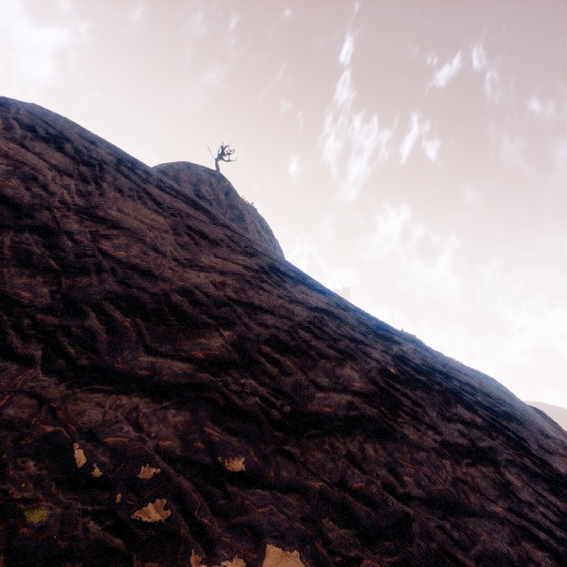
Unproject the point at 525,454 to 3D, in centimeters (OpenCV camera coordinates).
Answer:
(524, 369, 614)

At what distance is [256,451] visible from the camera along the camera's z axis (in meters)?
3.65

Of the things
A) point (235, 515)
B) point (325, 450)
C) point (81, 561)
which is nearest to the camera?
point (81, 561)

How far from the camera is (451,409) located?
21.4ft

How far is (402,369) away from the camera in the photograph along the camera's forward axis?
738 cm

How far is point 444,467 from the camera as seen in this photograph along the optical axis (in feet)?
15.3

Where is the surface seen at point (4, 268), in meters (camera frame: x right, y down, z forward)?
(-4.61, -0.24, 4.69)

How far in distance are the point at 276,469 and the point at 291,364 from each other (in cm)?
228

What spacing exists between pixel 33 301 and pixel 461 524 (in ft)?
22.7

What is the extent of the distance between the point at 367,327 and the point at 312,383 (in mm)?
4486

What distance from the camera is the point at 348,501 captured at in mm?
3449

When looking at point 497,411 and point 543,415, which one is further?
point 543,415

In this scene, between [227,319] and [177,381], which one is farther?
[227,319]

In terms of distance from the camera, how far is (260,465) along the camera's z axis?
3.46 m

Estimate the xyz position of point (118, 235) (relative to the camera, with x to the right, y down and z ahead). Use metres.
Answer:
(-4.21, -1.23, 7.22)

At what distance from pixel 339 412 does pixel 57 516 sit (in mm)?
3889

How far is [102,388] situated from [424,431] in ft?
17.9

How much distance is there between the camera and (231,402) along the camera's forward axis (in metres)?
4.27

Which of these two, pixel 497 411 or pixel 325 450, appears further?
pixel 497 411

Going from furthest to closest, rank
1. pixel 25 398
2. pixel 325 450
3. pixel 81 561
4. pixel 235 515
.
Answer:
pixel 325 450 > pixel 25 398 > pixel 235 515 > pixel 81 561

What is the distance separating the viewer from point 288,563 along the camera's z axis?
8.43 ft

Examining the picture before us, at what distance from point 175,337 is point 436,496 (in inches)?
186

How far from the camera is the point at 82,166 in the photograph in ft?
29.3
